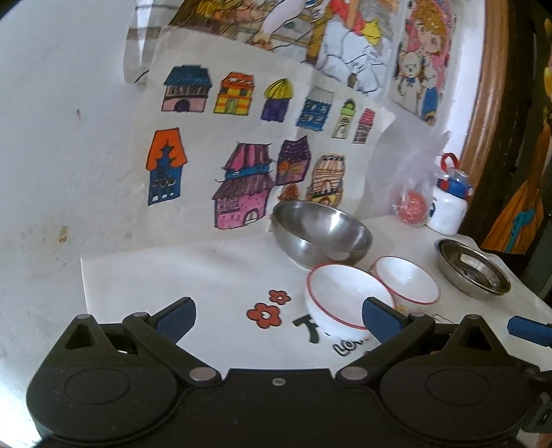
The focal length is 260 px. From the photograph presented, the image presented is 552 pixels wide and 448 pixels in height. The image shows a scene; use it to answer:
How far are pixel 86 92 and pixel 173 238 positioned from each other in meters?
0.187

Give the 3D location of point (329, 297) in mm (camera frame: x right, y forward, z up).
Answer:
(50, 248, -60)

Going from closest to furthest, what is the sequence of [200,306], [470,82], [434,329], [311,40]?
[434,329], [200,306], [311,40], [470,82]

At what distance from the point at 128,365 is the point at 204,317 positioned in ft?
0.514

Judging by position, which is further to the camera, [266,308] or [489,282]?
[489,282]

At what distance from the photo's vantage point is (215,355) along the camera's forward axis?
17.7cm

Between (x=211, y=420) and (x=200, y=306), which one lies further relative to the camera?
(x=200, y=306)

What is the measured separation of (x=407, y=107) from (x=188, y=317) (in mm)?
513

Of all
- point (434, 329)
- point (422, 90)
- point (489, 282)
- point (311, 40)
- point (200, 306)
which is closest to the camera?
point (434, 329)

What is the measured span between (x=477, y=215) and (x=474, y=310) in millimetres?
578

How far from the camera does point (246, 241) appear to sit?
0.327m

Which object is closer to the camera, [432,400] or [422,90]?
[432,400]

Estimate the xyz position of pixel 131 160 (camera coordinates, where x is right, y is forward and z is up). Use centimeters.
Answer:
(-14.1, 21.1, 7.5)

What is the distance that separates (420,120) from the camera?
464 mm

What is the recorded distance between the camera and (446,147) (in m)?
0.572

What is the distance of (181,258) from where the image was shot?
263 mm

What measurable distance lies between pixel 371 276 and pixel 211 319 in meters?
0.163

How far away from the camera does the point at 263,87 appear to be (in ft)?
0.815

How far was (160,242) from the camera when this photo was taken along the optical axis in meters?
0.272

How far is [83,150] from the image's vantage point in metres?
0.176

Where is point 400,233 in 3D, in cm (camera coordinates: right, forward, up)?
(24.2, 47.5, 0.8)

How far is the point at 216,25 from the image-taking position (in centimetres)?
18.1

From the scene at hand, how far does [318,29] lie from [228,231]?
0.943 ft
